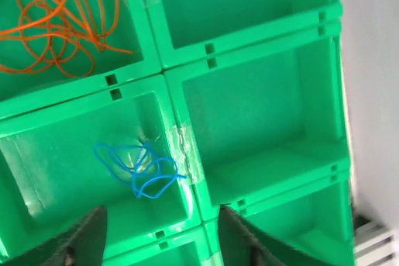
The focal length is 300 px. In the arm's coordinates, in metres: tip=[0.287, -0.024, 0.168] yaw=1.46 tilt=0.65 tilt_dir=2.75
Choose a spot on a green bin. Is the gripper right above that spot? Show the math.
Green bin: pixel (152, 77)
Spot straight below the gripper: (130, 155)
Gap right in the picture ≈ 0.009 m
Gap up in the picture ≈ 0.068 m
Picture right, in the arm's axes = (cos(yaw), sin(yaw)) = (cos(1.46), sin(1.46)) = (0.111, 0.994)
Picture up, in the arm's axes = (-sin(yaw), cos(yaw)) = (-0.994, 0.111)
Move = gap right × picture right + gap up × picture up = 0.009 × (0.111, 0.994) + 0.068 × (-0.994, 0.111) = (-0.067, 0.016) m
New position = tip + move = (0.287, -0.024) + (-0.067, 0.016) = (0.220, -0.008) m
Distance to move = √((-0.067)² + 0.016²) = 0.069 m
Lined up (within 0.02 m)? 0.069 ≥ 0.02, so no
